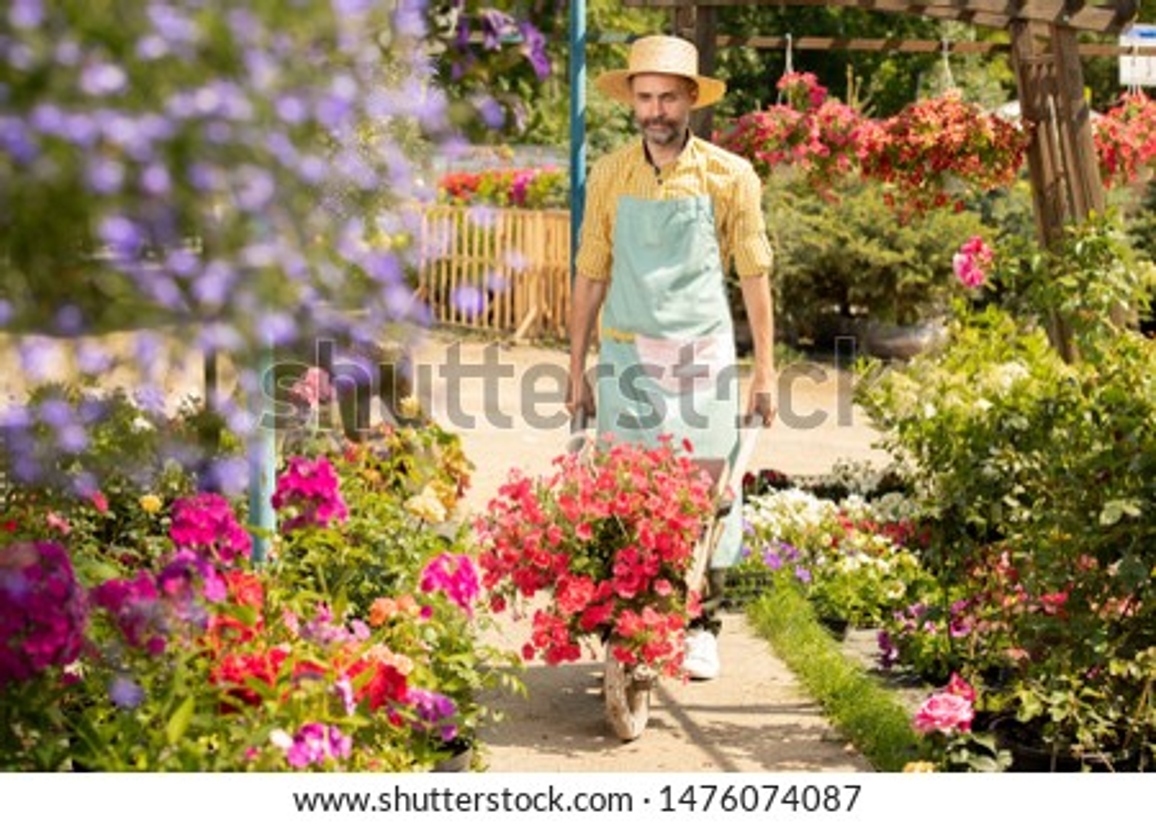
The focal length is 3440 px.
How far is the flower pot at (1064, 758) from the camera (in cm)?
804.3
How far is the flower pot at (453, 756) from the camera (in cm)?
767.4
